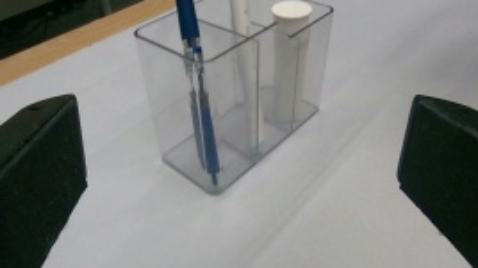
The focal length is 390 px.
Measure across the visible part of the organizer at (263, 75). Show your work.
Actual span ~ 13.3 cm
Opposite edges: (153, 121), (326, 42)
Apparent span = sqrt((326 - 153)**2 + (121 - 42)**2) = 190 px
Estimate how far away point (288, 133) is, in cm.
29.4
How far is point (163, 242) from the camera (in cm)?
23.6
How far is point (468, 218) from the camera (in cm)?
7.8
